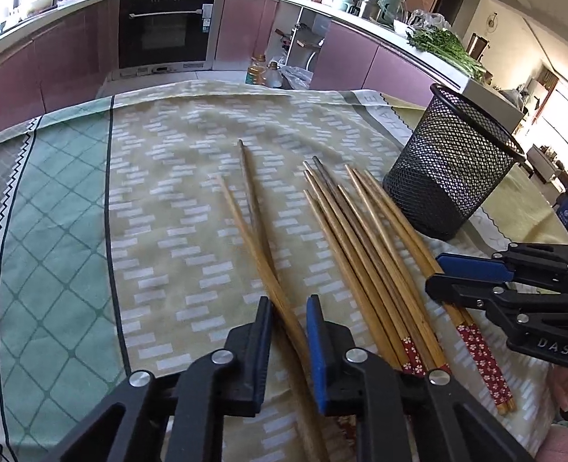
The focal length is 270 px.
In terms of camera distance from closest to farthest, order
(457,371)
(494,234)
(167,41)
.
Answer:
(457,371), (494,234), (167,41)

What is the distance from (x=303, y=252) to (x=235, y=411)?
0.105 m

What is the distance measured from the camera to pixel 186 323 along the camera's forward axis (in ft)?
0.382

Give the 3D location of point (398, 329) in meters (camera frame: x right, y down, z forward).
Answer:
(0.062, 0.053, 0.133)

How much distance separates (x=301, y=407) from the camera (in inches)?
4.03

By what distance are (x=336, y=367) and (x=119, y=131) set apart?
228 millimetres

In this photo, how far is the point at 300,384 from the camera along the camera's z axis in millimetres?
109

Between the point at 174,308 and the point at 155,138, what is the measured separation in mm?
140

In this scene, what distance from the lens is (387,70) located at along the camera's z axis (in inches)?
33.20

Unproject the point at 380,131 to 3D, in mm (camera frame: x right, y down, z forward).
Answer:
(109, -113, 284)

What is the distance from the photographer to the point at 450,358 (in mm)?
132

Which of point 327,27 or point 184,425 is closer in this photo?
point 184,425

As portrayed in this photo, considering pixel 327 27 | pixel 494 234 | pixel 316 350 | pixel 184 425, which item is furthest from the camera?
pixel 327 27

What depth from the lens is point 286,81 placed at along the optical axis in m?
1.589

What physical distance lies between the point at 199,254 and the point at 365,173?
15.3 cm

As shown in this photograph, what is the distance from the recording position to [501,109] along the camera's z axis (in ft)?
2.287

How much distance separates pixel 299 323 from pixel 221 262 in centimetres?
5.1

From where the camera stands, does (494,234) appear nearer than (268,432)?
No

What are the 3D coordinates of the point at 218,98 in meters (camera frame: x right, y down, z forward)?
(-0.063, -0.128, 0.236)

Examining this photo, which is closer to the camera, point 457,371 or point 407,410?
point 407,410

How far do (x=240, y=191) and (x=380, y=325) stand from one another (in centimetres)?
11.8

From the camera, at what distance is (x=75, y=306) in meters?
0.103

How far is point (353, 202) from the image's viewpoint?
19.1 centimetres
